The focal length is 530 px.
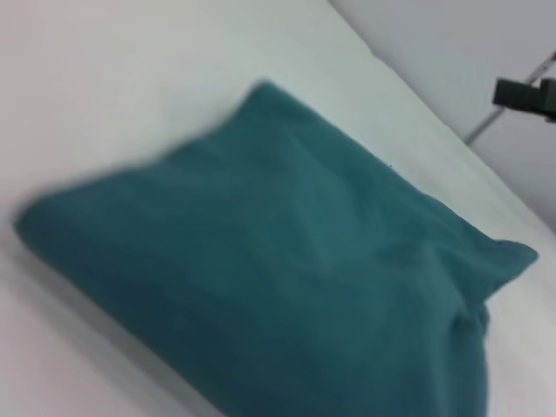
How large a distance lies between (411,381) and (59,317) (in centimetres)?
14.6

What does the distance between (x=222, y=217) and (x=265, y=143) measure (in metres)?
0.084

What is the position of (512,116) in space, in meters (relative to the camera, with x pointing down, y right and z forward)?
(-0.129, 0.328, 0.755)

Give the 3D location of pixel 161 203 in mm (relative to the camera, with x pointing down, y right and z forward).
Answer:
(-2, -54, 245)

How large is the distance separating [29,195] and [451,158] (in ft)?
1.877

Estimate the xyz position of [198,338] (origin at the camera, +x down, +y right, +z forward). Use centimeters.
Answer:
(5.2, -3.2, 21.2)

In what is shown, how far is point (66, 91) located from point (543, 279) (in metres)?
0.502

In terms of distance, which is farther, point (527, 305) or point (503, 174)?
point (503, 174)

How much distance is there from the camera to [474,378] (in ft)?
0.890

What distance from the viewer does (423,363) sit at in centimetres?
23.2

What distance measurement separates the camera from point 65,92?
323 millimetres

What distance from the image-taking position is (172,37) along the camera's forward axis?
1.517ft

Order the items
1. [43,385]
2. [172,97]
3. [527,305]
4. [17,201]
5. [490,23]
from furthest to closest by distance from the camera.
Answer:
1. [490,23]
2. [527,305]
3. [172,97]
4. [17,201]
5. [43,385]

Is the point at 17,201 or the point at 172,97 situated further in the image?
the point at 172,97

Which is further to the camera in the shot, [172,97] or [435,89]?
[435,89]

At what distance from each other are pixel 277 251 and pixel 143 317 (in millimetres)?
64

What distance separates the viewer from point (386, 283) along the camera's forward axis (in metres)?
0.259

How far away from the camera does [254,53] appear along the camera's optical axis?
21.79 inches

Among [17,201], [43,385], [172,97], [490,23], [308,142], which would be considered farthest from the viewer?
[490,23]

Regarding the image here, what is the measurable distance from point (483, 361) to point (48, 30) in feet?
1.106

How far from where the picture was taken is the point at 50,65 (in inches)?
13.05

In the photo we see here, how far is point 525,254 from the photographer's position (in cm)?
38.6

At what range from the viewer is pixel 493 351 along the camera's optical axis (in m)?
0.403
